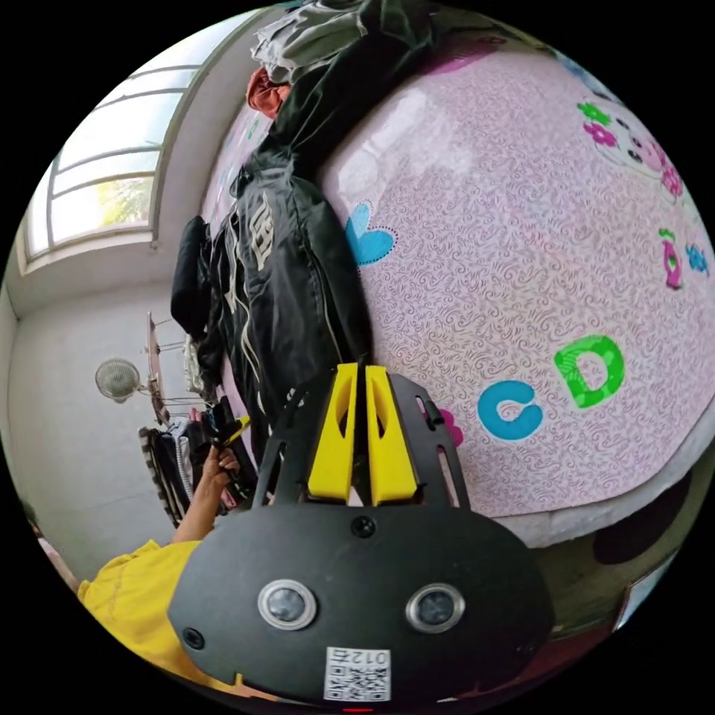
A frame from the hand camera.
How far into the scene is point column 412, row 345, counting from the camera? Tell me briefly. Maybe 18.4cm.
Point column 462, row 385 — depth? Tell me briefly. About 15.8cm.
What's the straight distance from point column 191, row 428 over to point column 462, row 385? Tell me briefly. Roughly 83.4cm.
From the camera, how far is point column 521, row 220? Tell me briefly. It's 9.9cm away.
